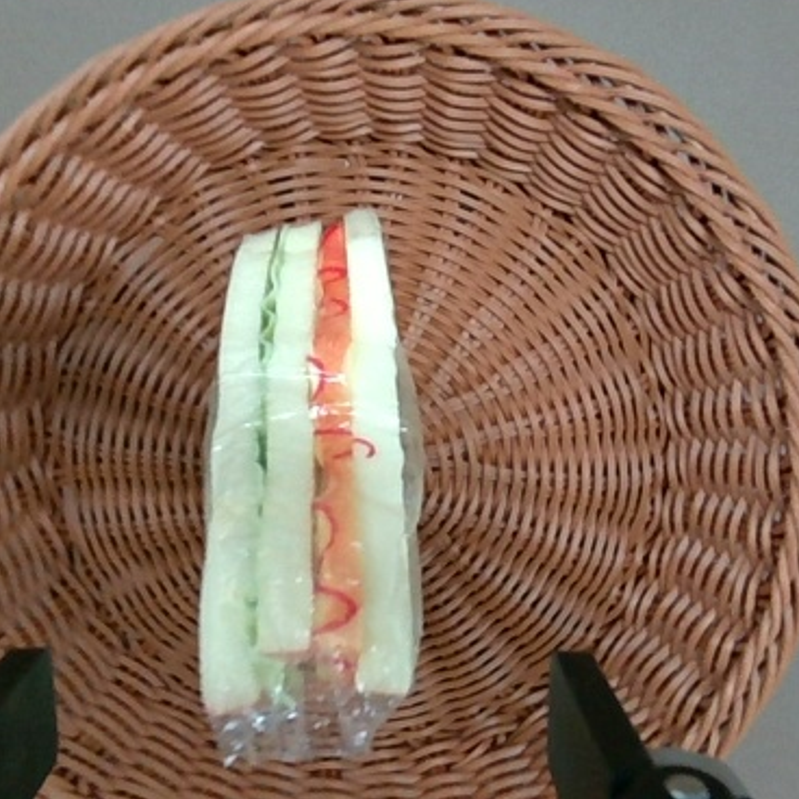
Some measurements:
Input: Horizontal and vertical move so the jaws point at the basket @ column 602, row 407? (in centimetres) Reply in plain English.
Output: 9.3 centimetres right and 2.7 centimetres up to line up with the basket.
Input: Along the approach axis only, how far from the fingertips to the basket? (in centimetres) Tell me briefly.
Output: 13.2 centimetres.
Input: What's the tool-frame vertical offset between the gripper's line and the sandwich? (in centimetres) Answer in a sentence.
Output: Nudge it 3.0 centimetres up.
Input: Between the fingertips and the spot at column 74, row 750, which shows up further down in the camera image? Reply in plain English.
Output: The spot at column 74, row 750 is further down in the camera image.
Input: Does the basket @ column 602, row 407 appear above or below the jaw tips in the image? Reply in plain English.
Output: The basket @ column 602, row 407 appears above the jaw tips in the image.
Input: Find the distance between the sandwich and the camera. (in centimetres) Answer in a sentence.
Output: I'd estimate 21.4 centimetres.
